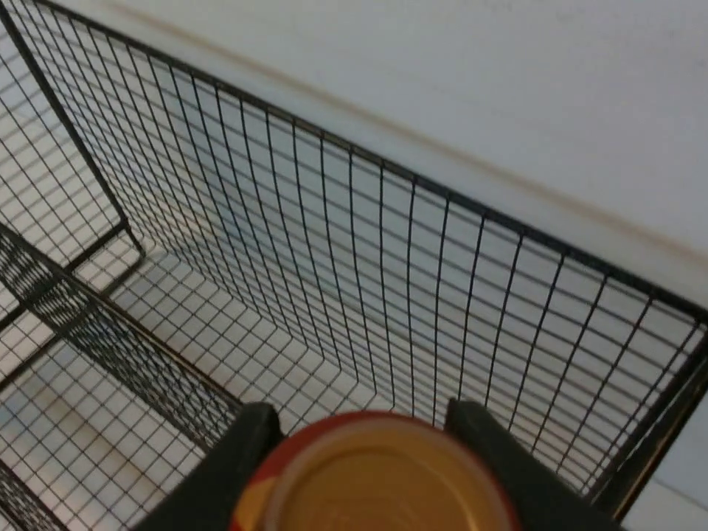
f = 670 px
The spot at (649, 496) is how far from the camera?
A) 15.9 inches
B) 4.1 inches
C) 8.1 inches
A
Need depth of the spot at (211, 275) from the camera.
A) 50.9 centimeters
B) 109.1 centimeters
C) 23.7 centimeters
A
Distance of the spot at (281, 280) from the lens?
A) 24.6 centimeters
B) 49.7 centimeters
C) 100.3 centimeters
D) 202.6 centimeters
B
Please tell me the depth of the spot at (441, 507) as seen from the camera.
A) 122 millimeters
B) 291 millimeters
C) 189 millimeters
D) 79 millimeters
D
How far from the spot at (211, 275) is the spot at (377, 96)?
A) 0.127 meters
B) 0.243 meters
B
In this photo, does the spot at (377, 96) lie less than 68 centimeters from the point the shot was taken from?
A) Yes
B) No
A
